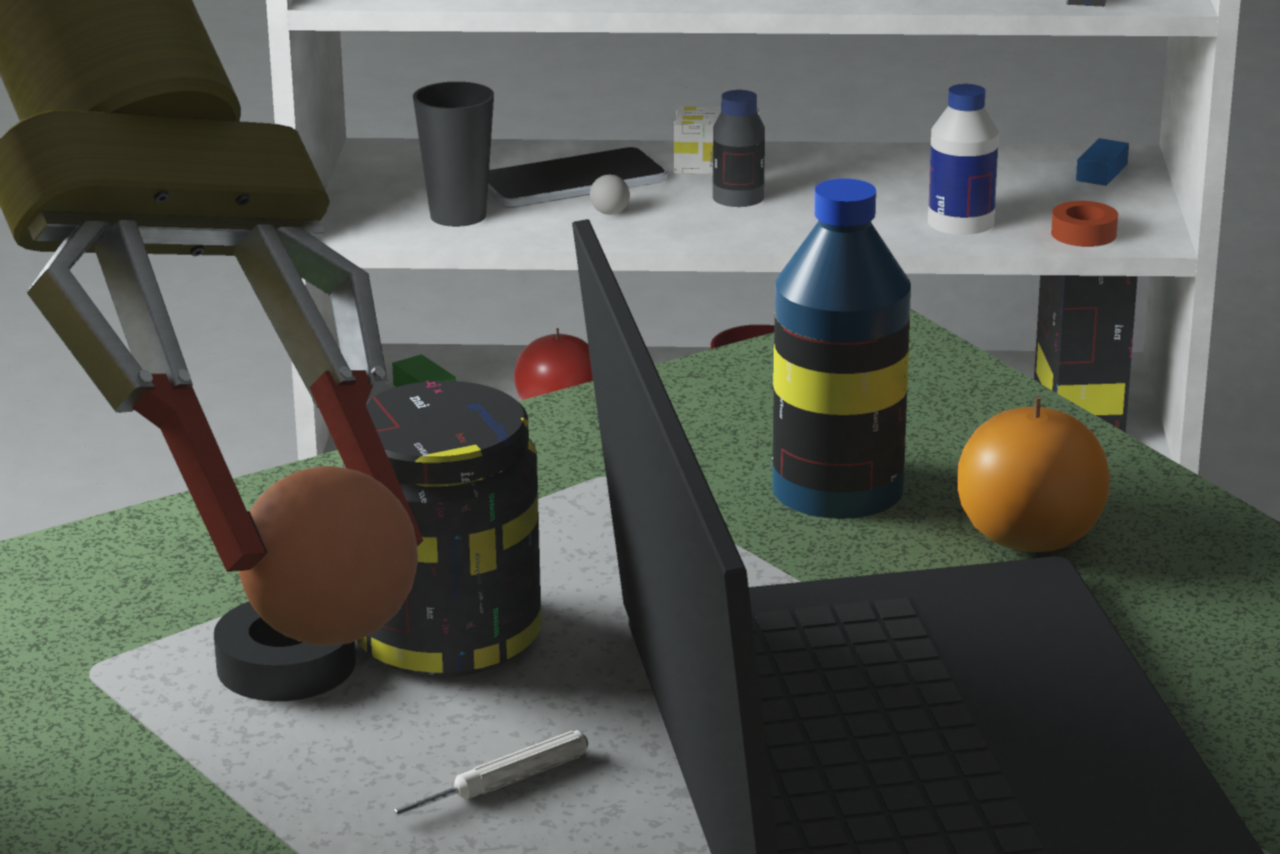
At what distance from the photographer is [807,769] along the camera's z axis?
1199 millimetres

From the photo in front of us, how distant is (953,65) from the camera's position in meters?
4.58

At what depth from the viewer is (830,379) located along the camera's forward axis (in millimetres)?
1392

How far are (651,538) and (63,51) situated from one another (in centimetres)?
34.4

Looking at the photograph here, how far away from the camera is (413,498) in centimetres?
124.6

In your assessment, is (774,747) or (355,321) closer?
(355,321)

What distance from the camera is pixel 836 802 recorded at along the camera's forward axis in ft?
3.86

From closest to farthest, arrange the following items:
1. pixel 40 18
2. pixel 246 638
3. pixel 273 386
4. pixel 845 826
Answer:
pixel 40 18 < pixel 845 826 < pixel 246 638 < pixel 273 386

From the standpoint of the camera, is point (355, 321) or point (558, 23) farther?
point (558, 23)

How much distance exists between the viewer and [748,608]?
0.97 meters

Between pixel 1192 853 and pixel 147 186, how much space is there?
0.51 meters

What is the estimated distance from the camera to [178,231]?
0.94 meters

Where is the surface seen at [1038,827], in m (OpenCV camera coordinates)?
(0.163, 0.164, 1.160)

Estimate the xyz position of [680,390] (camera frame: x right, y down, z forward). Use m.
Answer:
(0.022, -0.020, 1.560)

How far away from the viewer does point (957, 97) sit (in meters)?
2.30

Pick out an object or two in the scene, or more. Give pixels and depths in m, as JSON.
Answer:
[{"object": "laptop", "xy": [878, 674], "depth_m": 1.266}, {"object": "ball", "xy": [331, 556], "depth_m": 0.871}]

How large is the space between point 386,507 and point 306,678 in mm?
402

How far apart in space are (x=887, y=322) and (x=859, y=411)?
4.8 cm
